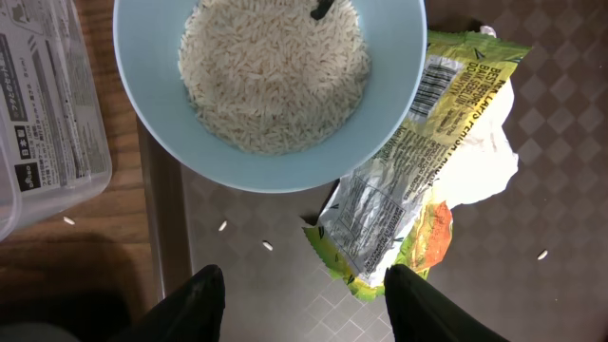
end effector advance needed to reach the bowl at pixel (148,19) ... 7.2 cm
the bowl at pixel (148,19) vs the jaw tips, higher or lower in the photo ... Higher
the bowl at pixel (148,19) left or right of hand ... Left
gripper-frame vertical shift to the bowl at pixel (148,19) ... Up by 7.3 cm
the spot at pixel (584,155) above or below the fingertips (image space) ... Above
